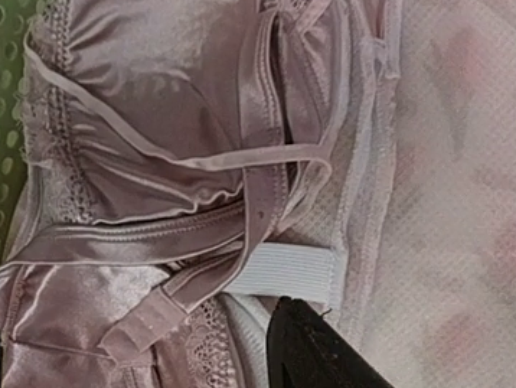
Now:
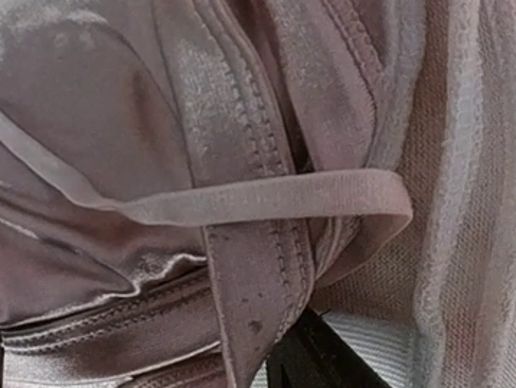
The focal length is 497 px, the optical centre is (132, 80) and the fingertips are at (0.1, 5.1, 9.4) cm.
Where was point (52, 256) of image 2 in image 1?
[146, 189]
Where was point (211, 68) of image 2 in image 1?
[258, 102]
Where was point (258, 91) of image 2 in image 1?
[277, 115]
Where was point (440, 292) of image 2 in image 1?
[347, 223]
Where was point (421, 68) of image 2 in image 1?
[343, 123]
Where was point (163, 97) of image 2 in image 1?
[218, 120]
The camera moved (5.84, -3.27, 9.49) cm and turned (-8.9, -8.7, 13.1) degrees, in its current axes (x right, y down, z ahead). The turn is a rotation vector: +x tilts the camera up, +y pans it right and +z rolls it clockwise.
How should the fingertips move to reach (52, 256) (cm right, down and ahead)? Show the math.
Same point in image 1: (146, 189)
Lens distortion: large, but it has little effect on this depth
Corrected for the turn = (146, 189) rotated by (8.9, 8.7, -13.1) degrees = (237, 97)
Disparity in x = 237 − 52 = 185 px
Pixels from centre = 237 − 132 = 105 px
Depth = (focal length × move right − pixels from centre × move ahead) / disparity = (497 × 5.84 − 105 × 9.49) / 185 = (2902.48 − 996.45) / 185 = 1906.03 / 185 = 10.3 cm
Right of the camera ≈ -1.8 cm
Down from the camera ≈ 3.8 cm
From the fingertips = (right, down, depth) − fingertips = (-1.8, 3.8, 10.3) − (0.1, 5.1, 9.4) = (-1.9, -1.3, 0.9) cm
Between the fingers? maybe
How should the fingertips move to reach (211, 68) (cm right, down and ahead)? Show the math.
Same point in image 1: (258, 102)
Lens distortion: small
Corrected for the turn = (258, 102) rotated by (8.9, 8.7, -13.1) degrees = (336, -16)
Disparity in x = 336 − 211 = 125 px
Pixels from centre = 336 − 132 = 204 px
Depth = (focal length × move right − pixels from centre × move ahead) / disparity = (497 × 5.84 − 204 × 9.49) / 125 = (2902.48 − 1935.96) / 125 = 966.52 / 125 = 7.7 cm
Right of the camera = (x − centre x) × depth / focal length = (211 − 132) × 7.7 / 497 = 1.2 cm
Down from the camera = (y − centre y) × depth / focal length = (68 − 80) × 7.7 / 497 = -0.2 cm
From the fingertips = (right, down, depth) − fingertips = (1.2, -0.2, 7.7) − (0.1, 5.1, 9.4) = (1.1, -5.3, -1.7) cm
Between the fingers? no
